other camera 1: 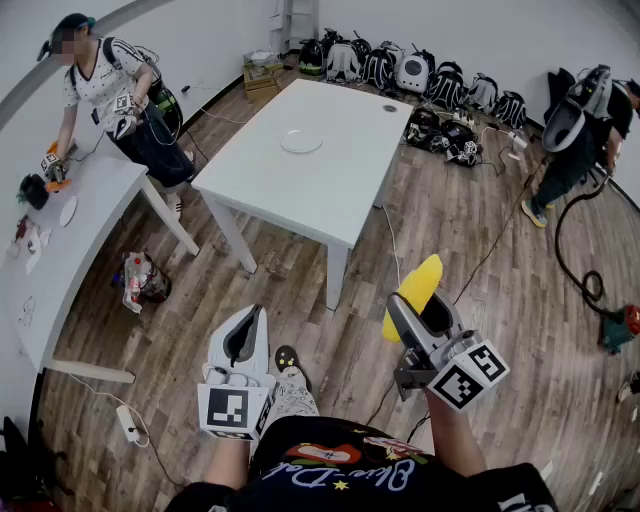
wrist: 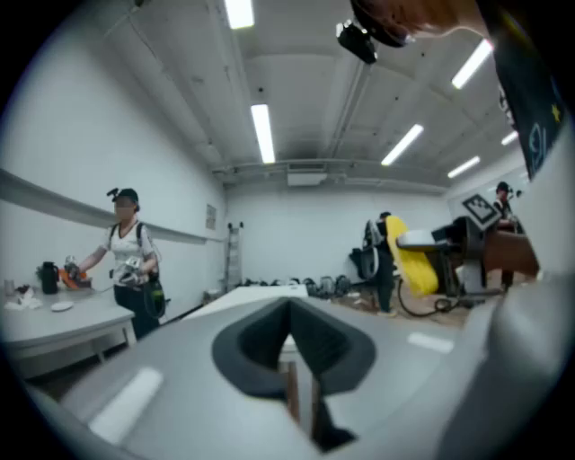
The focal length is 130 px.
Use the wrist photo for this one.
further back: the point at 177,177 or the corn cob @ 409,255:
point at 177,177
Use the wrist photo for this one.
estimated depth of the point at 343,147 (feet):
9.6
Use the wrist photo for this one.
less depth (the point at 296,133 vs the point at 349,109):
point at 349,109
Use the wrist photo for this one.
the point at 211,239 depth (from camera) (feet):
9.1
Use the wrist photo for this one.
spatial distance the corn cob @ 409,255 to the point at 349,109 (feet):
9.3
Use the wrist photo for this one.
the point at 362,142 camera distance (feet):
8.8
